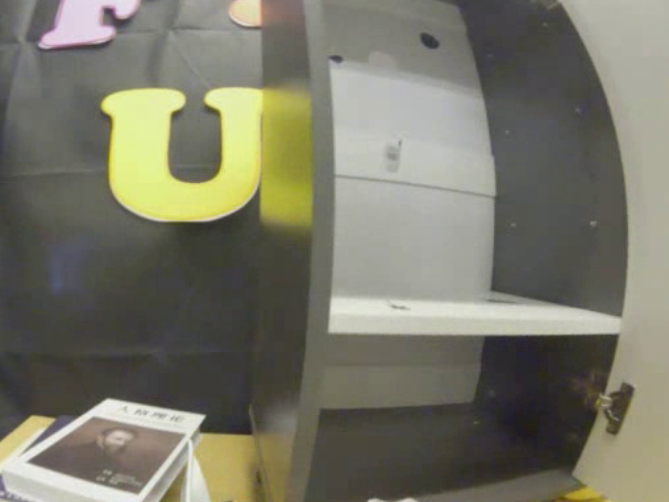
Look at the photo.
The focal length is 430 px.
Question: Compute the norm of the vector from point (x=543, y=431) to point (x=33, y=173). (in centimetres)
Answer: 100.6

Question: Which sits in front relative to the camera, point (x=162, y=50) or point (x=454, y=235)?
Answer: point (x=454, y=235)

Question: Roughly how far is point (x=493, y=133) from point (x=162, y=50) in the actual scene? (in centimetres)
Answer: 70.7

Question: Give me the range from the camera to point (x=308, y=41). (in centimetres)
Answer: 28.9

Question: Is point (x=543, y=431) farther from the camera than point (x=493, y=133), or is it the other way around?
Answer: point (x=493, y=133)

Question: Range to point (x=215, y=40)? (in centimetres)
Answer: 84.1

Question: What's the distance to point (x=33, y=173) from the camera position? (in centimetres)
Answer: 66.7

